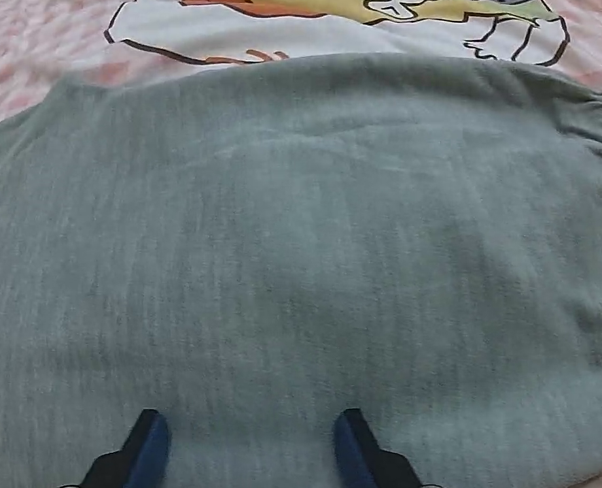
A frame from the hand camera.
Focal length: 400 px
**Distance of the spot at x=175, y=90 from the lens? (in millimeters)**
Roughly 161 mm.

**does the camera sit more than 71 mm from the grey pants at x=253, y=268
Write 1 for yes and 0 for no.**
1

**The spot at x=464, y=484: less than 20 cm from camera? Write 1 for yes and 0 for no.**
1

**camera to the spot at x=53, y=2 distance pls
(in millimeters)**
Roughly 323 mm.

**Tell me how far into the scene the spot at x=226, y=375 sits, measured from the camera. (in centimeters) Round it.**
Roughly 10 cm.

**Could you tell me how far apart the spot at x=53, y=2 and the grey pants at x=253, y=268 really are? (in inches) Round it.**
Roughly 17 in.

